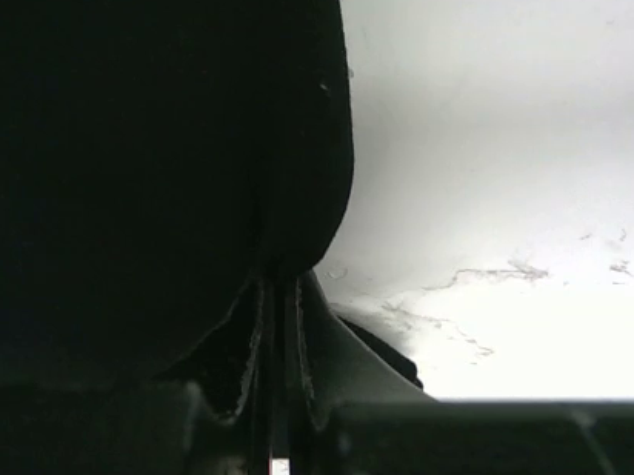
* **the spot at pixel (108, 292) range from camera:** 0.155 m
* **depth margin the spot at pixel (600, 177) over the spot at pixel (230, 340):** 0.033 m
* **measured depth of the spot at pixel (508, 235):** 0.140 m
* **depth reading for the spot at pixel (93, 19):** 0.106 m
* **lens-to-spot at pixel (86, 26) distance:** 0.107 m
